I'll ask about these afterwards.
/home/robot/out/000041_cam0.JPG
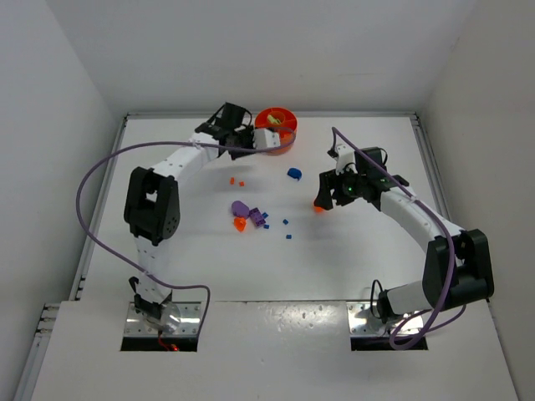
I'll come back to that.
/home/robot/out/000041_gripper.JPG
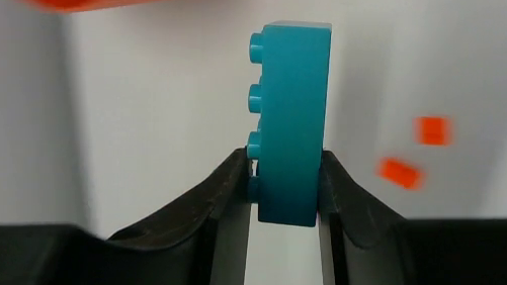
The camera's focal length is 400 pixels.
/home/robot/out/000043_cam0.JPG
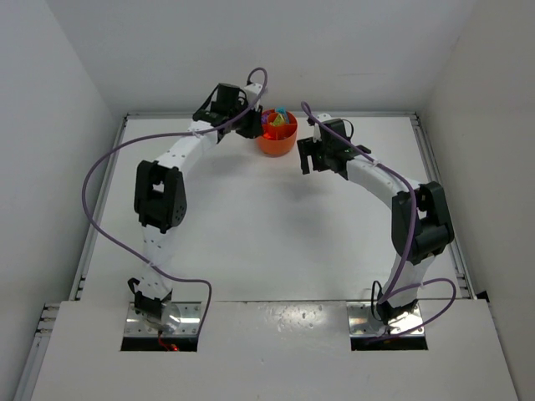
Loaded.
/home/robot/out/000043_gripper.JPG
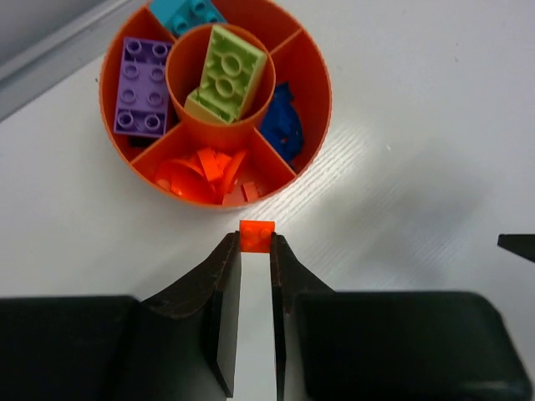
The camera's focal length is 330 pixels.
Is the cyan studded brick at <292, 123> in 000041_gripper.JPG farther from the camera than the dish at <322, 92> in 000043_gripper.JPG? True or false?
false

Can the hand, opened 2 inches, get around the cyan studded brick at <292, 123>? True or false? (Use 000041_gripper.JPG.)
true

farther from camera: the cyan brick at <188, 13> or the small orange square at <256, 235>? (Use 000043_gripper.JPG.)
the cyan brick

